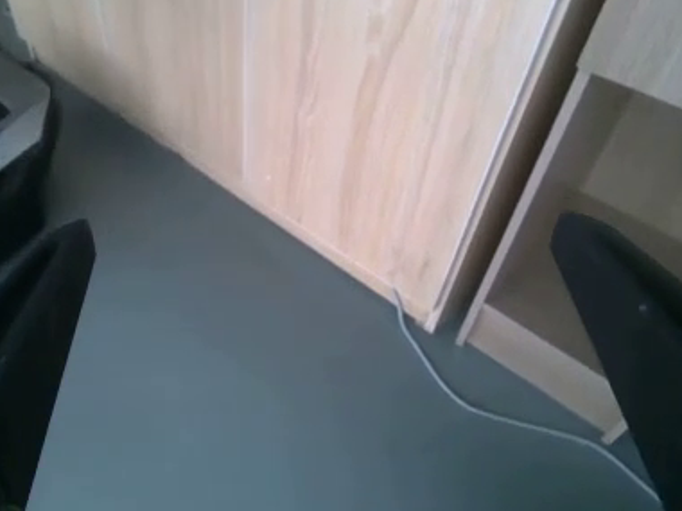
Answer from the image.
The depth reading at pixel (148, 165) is 119.6 cm.
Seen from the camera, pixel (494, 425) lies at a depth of 94.2 cm.
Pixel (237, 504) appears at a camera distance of 80.8 cm.
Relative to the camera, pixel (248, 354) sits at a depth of 95.6 cm.
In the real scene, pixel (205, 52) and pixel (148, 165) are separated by 33.1 cm, point to point.
